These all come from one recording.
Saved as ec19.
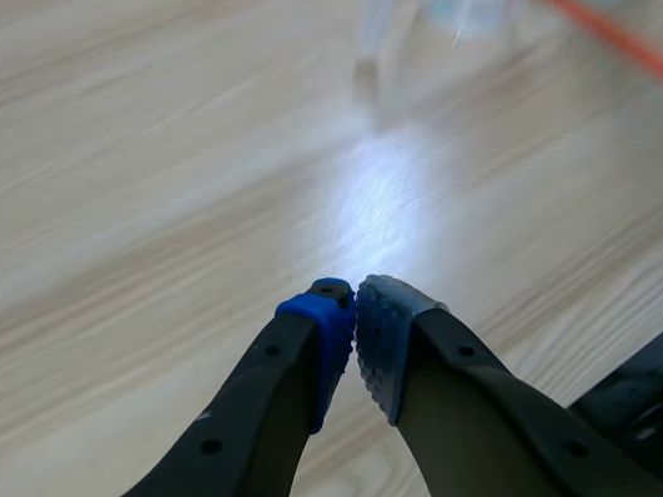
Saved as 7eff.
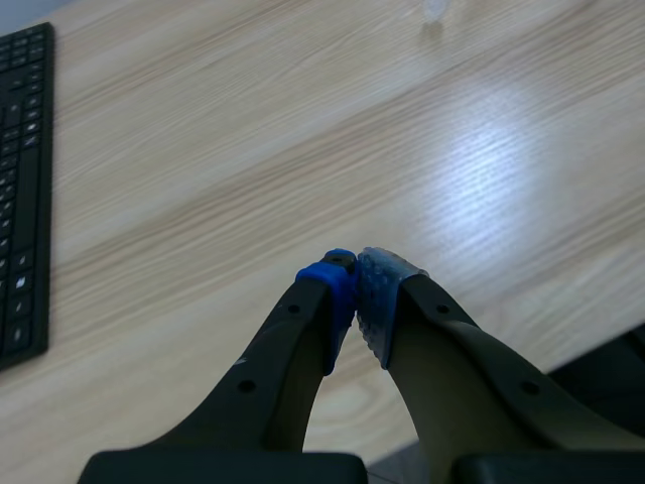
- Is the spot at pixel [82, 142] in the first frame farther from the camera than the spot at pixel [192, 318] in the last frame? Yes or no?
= Yes
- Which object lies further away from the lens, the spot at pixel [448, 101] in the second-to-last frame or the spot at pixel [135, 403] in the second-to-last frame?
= spot at pixel [448, 101] in the second-to-last frame
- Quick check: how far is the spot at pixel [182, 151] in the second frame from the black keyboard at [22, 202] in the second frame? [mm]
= 133
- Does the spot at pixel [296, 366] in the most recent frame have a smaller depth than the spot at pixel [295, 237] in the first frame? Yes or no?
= Yes
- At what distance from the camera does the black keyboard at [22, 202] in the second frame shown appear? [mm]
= 308
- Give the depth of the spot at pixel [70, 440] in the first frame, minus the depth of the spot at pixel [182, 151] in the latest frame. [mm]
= -87
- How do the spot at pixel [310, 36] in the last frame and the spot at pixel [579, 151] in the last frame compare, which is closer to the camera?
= spot at pixel [579, 151] in the last frame
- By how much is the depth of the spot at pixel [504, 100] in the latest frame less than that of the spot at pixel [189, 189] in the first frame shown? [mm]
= 47
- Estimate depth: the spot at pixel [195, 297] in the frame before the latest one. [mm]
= 266
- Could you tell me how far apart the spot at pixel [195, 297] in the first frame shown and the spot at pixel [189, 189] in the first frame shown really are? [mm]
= 77
